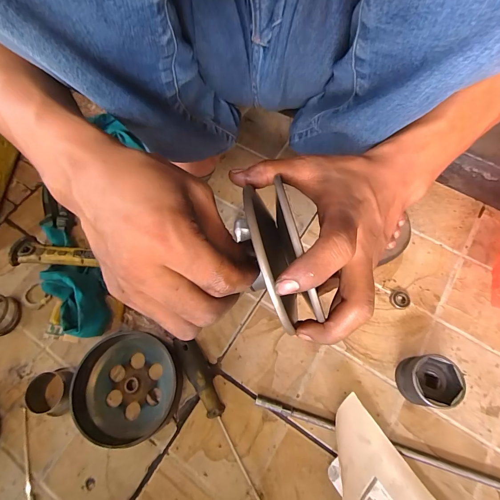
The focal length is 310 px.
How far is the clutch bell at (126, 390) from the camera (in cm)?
35.6
